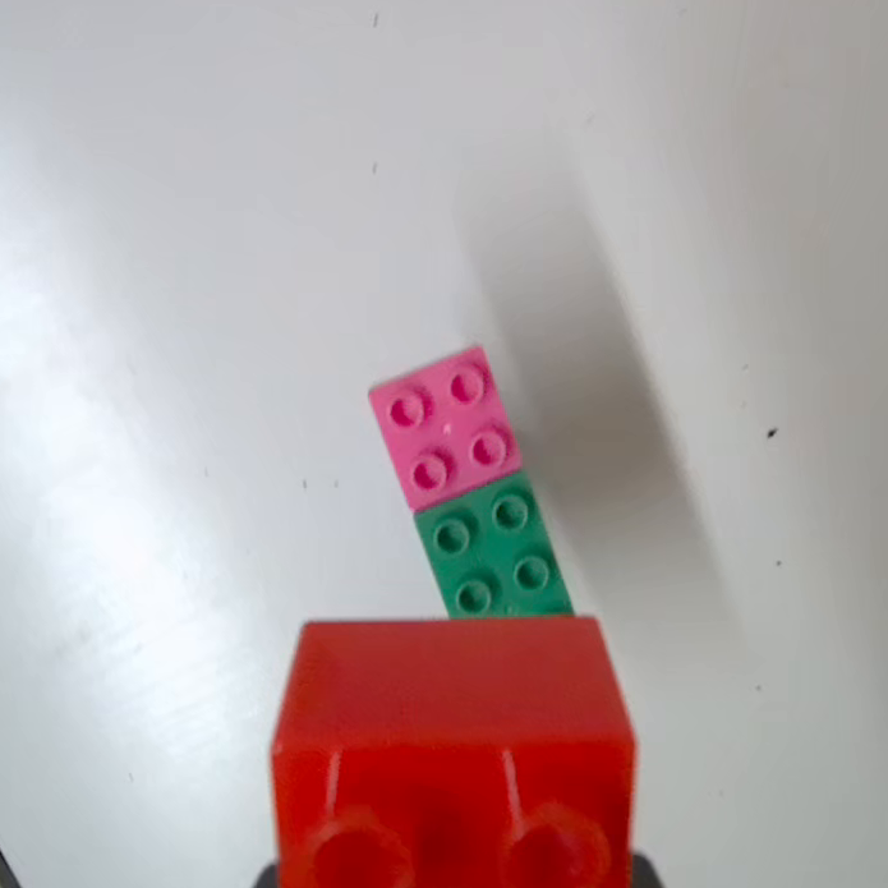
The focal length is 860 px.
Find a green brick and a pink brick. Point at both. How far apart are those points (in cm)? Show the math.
Green brick: pixel (483, 533), depth ≈ 23.1 cm
Pink brick: pixel (441, 410), depth ≈ 22.7 cm
Offset across the image ≈ 3.3 cm
Depth offset = 23.1 - 22.7 = 0.4 cm
Distance = √(offset across the image² + depth offset²) = √(3.3² + 0.4²) = 3.3 cm
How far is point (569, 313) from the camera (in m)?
0.313
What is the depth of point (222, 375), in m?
0.308
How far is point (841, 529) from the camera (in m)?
0.329
